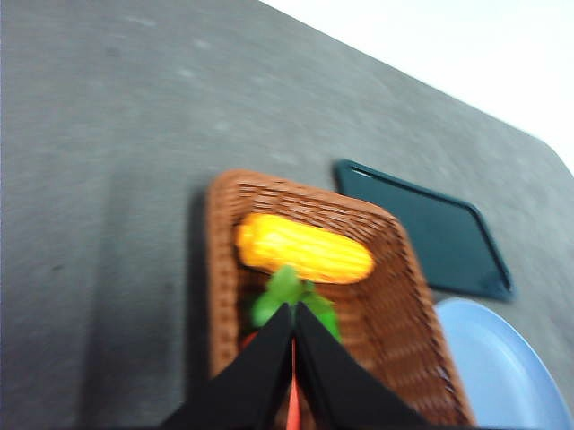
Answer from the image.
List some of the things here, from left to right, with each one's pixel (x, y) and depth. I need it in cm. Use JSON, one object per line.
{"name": "yellow corn", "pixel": [267, 243], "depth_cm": 30.1}
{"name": "brown basket", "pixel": [388, 322], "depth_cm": 35.6}
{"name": "dark green tray", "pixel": [454, 245], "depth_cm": 54.1}
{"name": "light blue plate", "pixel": [507, 384], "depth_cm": 44.1}

